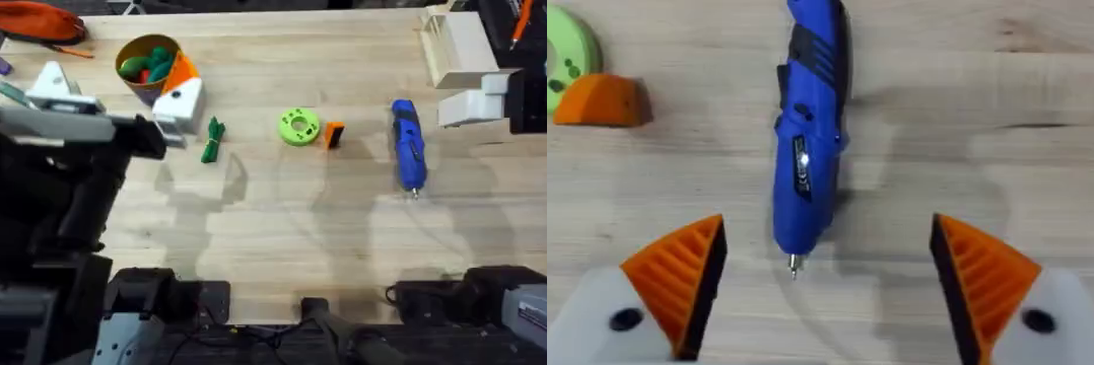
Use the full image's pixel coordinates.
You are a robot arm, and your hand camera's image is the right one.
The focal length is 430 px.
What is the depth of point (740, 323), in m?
0.396
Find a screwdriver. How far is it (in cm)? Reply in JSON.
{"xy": [810, 118], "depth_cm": 32.7}
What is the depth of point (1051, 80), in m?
0.351
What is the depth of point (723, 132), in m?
0.370
